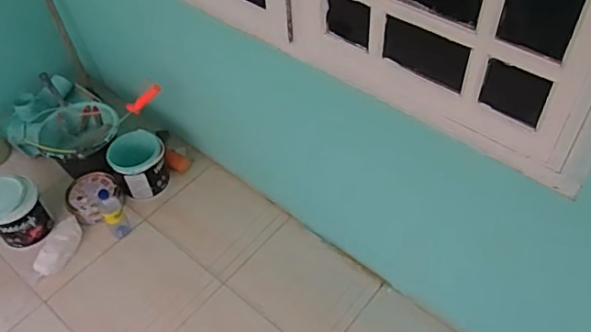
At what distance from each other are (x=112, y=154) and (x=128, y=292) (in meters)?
0.474

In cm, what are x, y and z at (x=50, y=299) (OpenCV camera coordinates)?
(-76.9, 41.9, 170.7)

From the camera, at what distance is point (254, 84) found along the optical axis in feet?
5.868

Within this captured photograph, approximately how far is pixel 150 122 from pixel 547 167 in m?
1.550

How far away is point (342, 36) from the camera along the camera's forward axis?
1.131 meters

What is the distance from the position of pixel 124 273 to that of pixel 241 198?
465mm

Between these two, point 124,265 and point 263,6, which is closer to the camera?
point 263,6

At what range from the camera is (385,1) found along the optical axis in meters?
0.990

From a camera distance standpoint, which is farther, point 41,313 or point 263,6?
point 41,313

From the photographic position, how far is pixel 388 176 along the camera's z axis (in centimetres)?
170.1

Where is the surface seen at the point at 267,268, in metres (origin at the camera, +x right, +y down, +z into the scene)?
(-0.091, 0.335, 1.758)

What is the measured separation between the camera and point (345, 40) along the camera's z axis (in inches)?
44.69

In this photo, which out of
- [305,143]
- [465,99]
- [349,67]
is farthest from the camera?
[305,143]

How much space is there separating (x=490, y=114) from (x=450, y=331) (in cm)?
89.6

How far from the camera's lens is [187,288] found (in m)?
1.703

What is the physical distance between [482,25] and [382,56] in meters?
0.249

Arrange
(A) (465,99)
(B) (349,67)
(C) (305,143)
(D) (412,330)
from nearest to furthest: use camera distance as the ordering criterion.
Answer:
(A) (465,99) < (B) (349,67) < (D) (412,330) < (C) (305,143)

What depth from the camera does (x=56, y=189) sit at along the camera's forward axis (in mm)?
2005

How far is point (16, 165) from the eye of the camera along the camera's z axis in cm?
210.4

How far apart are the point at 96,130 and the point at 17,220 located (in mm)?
467

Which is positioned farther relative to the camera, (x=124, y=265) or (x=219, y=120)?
(x=219, y=120)

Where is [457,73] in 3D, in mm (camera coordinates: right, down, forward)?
(304, -173, 977)

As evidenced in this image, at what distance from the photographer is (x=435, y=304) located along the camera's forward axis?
170.4 centimetres
